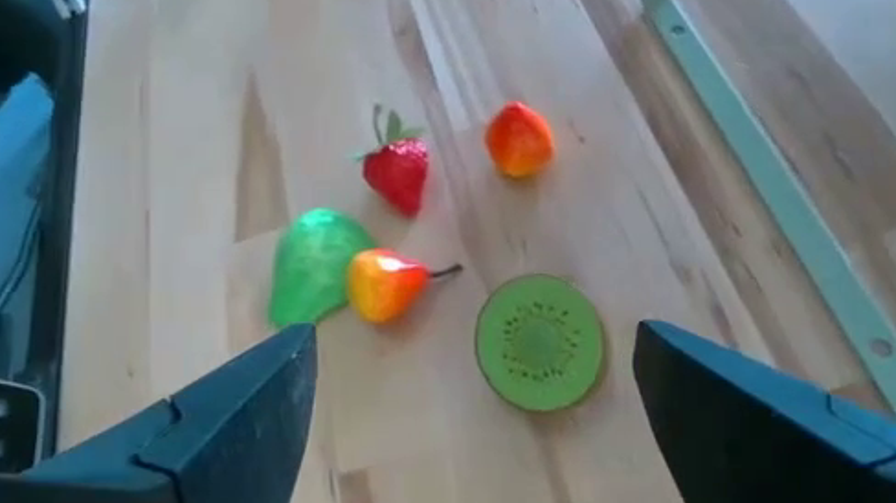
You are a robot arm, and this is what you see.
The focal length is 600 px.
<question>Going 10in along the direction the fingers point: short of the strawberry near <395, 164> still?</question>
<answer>Nope</answer>
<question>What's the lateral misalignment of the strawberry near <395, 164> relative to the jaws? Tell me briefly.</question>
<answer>The off-center distance of the strawberry near <395, 164> from the gripper centerline is 1.1in left.</answer>
